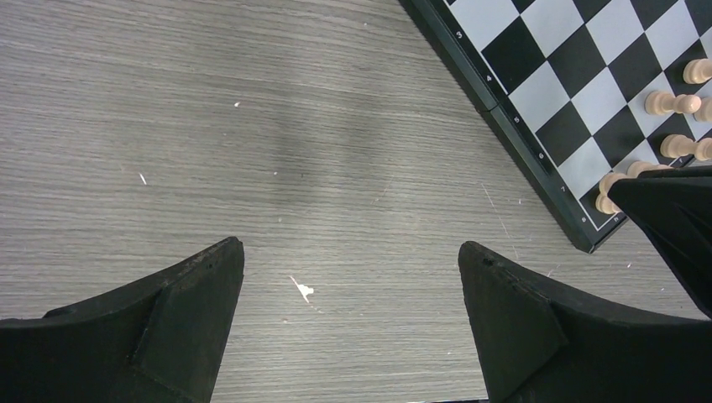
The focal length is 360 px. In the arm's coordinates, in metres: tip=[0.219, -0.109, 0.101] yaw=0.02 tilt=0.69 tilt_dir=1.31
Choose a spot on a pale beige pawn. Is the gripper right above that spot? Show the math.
Pale beige pawn: at (663, 104)
Going straight down, the gripper lands at: (320, 202)
Error right in the image ≈ 0.222 m
Error up in the image ≈ 0.064 m
Image right, in the arm's axes = (cos(yaw), sin(yaw)) = (cos(0.02), sin(0.02)) = (1.000, 0.020)
Image up, in the arm's axes = (-sin(yaw), cos(yaw)) = (-0.020, 1.000)
Move = error right × image right + error up × image up = 0.222 × (1.000, 0.020) + 0.064 × (-0.020, 1.000) = (0.221, 0.068) m
Target = tip + move = (0.219, -0.109) + (0.221, 0.068) = (0.440, -0.041) m
Distance to move = √(0.221² + 0.068²) = 0.231 m
Lined up (within 0.02 m)? 0.231 ≥ 0.02, so no
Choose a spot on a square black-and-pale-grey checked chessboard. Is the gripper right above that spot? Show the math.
Square black-and-pale-grey checked chessboard: at (559, 63)
Going straight down, the gripper lands at: (320, 202)
Error right in the image ≈ 0.148 m
Error up in the image ≈ 0.088 m
Image right, in the arm's axes = (cos(yaw), sin(yaw)) = (cos(0.02), sin(0.02)) = (1.000, 0.020)
Image up, in the arm's axes = (-sin(yaw), cos(yaw)) = (-0.020, 1.000)
Move = error right × image right + error up × image up = 0.148 × (1.000, 0.020) + 0.088 × (-0.020, 1.000) = (0.146, 0.091) m
Target = tip + move = (0.219, -0.109) + (0.146, 0.091) = (0.365, -0.018) m
Distance to move = √(0.146² + 0.091²) = 0.172 m
Lined up (within 0.02 m)? 0.172 ≥ 0.02, so no
